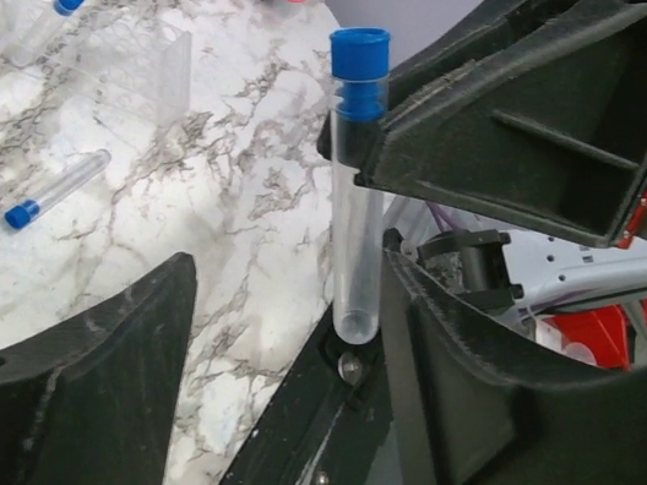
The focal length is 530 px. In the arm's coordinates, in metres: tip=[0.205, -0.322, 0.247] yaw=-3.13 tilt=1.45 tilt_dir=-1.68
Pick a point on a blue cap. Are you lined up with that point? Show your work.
Blue cap: at (358, 44)
Spot straight below the gripper: (4, 383)
Gap right in the picture ≈ -0.031 m (measured in the arm's xy plane; from this camera angle, the point appears right of the landing spot)
Gap up in the picture ≈ 0.023 m
Picture right, in the arm's axes = (cos(yaw), sin(yaw)) = (cos(-3.13), sin(-3.13)) = (-1.000, -0.012)
Picture up, in the arm's axes = (-sin(yaw), cos(yaw)) = (0.012, -1.000)
Move = gap right × picture right + gap up × picture up = -0.031 × (-1.000, -0.012) + 0.023 × (0.012, -1.000) = (0.031, -0.023) m
Goal = tip + move = (0.205, -0.322) + (0.031, -0.023) = (0.236, -0.345) m
Length of the move = √(0.031² + (-0.023)²) = 0.039 m
Lined up (within 0.02 m)? 0.039 ≥ 0.02, so no
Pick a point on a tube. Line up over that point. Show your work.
Tube: at (22, 214)
Spot straight below the gripper: (4, 383)
Gap right in the picture ≈ -0.019 m (measured in the arm's xy plane; from this camera angle, the point appears right of the landing spot)
Gap up in the picture ≈ 0.092 m
Picture right, in the arm's axes = (cos(yaw), sin(yaw)) = (cos(-3.13), sin(-3.13)) = (-1.000, -0.012)
Picture up, in the arm's axes = (-sin(yaw), cos(yaw)) = (0.012, -1.000)
Move = gap right × picture right + gap up × picture up = -0.019 × (-1.000, -0.012) + 0.092 × (0.012, -1.000) = (0.020, -0.092) m
Goal = tip + move = (0.205, -0.322) + (0.020, -0.092) = (0.225, -0.414) m
Length of the move = √(0.020² + (-0.092)²) = 0.094 m
Lined up already (within 0.02 m)? 0.094 ≥ 0.02, so no
